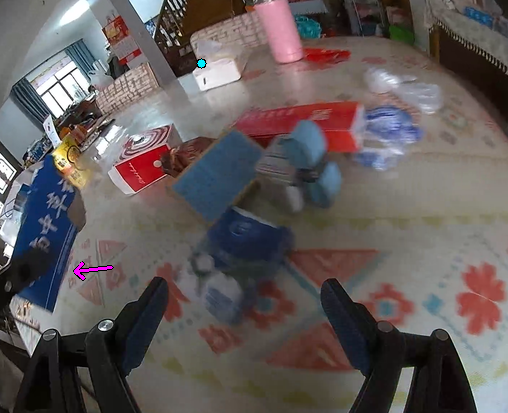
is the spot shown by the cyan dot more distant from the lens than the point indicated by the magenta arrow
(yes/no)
yes
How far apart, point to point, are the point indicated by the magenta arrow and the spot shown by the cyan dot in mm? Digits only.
449
